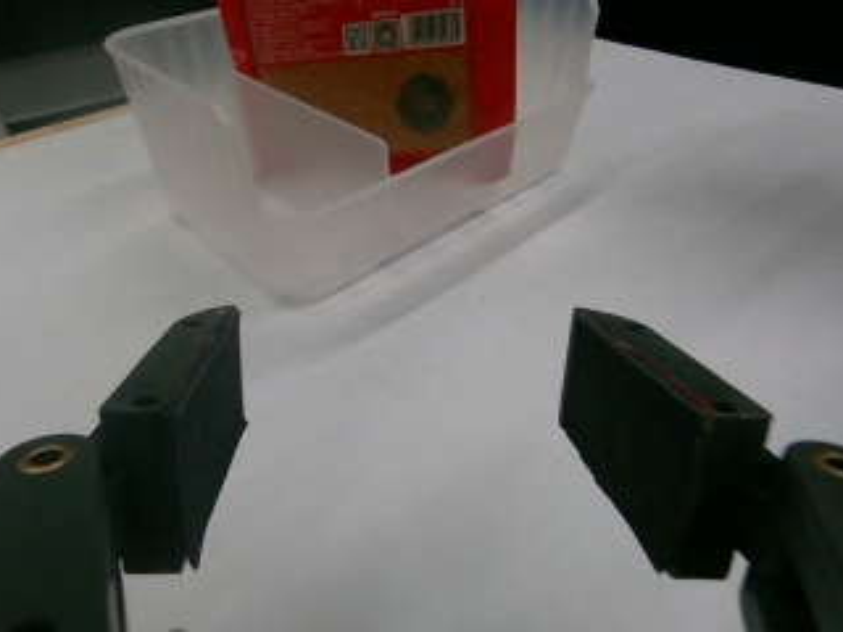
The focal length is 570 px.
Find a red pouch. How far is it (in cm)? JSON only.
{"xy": [399, 64], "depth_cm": 28.4}
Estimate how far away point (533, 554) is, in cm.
17.0
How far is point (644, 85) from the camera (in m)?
0.465
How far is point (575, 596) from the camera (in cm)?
16.1
